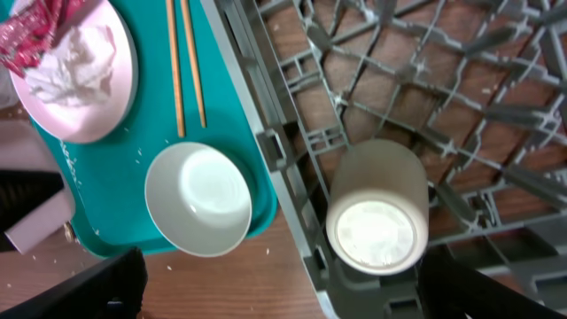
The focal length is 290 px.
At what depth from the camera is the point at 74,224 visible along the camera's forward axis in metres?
0.387

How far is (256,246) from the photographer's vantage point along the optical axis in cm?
33.3

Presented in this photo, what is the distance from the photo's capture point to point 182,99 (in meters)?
0.318

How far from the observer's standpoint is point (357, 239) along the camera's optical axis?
16.6cm

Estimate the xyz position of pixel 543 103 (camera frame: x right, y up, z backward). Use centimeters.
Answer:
(21.1, 4.4, -22.8)

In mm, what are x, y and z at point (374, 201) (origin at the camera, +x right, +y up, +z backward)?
(51, -24, -158)

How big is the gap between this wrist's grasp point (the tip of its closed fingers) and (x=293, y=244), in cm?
23.2

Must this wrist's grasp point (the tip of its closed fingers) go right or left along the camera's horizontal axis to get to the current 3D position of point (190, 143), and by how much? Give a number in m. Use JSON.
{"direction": "left", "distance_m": 0.090}

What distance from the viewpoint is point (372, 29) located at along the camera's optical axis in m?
0.251

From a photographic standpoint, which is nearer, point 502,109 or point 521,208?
point 502,109

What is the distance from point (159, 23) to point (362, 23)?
0.212 m

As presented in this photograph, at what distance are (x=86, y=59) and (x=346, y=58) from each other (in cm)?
29.0

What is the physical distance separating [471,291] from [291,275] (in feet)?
0.914

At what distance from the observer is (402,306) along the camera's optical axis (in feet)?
0.691

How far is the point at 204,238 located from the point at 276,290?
0.349 feet

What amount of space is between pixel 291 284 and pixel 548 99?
29.7 cm

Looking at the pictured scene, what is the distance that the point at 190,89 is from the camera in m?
0.313

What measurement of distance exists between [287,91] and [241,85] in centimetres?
8.4

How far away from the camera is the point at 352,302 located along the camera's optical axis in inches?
8.49

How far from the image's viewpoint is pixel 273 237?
324mm

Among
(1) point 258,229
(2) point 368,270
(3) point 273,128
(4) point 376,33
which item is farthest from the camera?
(1) point 258,229

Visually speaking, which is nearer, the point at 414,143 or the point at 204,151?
the point at 414,143

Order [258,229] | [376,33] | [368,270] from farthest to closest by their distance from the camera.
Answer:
[258,229] > [376,33] > [368,270]

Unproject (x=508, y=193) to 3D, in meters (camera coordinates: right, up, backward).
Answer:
(0.199, -0.031, -0.250)

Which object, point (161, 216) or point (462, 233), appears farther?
point (161, 216)

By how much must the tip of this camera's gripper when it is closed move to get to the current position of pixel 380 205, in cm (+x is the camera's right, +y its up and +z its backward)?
(5.5, 0.9, -6.2)

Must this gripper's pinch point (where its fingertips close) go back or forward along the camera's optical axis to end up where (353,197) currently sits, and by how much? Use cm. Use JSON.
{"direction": "forward", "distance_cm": 6.9}
